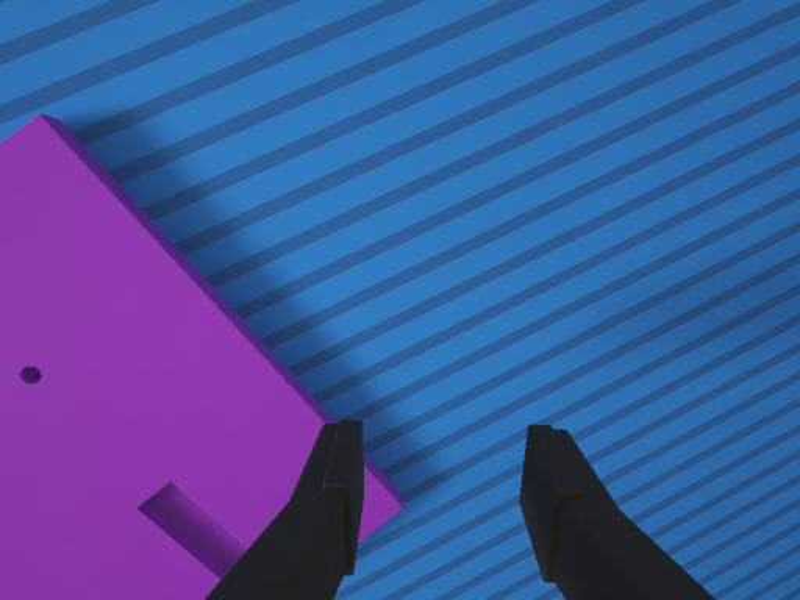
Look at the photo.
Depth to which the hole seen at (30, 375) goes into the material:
0.4 cm
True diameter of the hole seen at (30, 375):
0.6 cm
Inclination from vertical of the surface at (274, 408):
90°
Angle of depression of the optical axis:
74°
